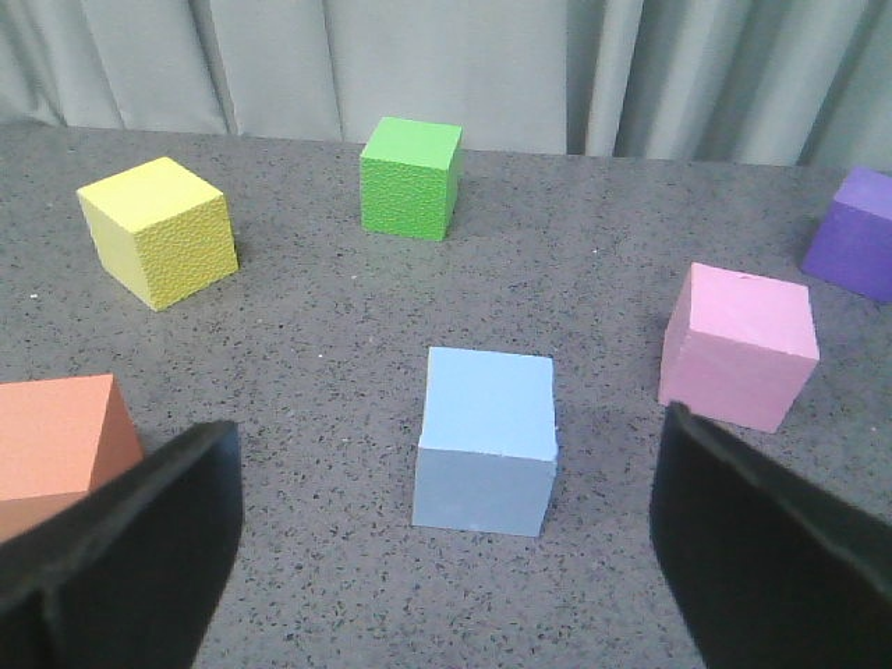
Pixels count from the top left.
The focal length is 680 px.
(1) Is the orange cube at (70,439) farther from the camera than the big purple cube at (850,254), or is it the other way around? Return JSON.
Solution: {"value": "big purple cube"}
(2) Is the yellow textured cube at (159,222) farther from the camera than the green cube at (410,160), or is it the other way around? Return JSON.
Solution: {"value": "green cube"}
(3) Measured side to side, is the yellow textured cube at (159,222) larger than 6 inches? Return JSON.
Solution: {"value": false}
